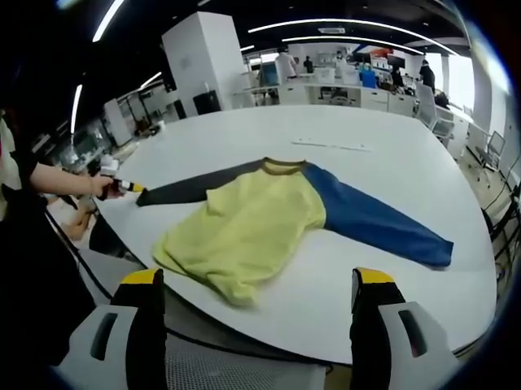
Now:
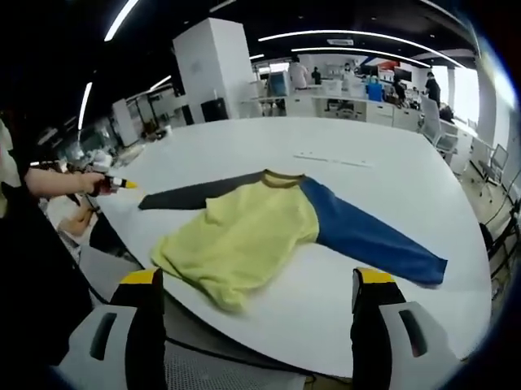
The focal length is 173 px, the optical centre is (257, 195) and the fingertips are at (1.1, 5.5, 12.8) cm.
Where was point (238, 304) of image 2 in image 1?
[249, 297]
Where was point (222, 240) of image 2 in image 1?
[225, 232]
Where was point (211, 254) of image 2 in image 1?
[215, 247]
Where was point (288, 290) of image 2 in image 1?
[299, 278]
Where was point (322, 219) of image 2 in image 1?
[328, 205]
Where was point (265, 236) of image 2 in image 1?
[271, 225]
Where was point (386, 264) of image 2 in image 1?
[394, 247]
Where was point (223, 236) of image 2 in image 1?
[226, 227]
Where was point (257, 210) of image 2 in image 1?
[259, 199]
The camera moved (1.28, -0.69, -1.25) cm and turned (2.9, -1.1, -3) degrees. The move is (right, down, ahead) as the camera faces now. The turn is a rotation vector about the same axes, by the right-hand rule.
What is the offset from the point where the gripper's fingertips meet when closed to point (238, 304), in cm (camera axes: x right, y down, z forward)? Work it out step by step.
Same point in image 1: (249, 297)
Lens distortion: too large to triangulate
Depth ≈ 22.7 cm
Right of the camera ≈ -2.9 cm
Down from the camera ≈ 16.8 cm
Offset = (right, down, depth) − fingertips = (-2.9, 16.8, 22.7) − (1.1, 5.5, 12.8) = (-4.0, 11.3, 9.9) cm
Between the fingers? no
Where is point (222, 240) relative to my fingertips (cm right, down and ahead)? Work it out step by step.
Same point in image 1: (225, 232)
Lens distortion: small
With the camera's turn undone = (225, 232) rotated by (-2.9, 1.1, 3) degrees = (226, 239)
Parallax in x = 226 − 222 = 4 px, too small to triangulate
Depth ≈ 33.5 cm
Right of the camera ≈ -7.0 cm
Down from the camera ≈ 9.2 cm
Offset = (right, down, depth) − fingertips = (-7.0, 9.2, 33.5) − (1.1, 5.5, 12.8) = (-8.1, 3.7, 20.7) cm
Between the fingers? no
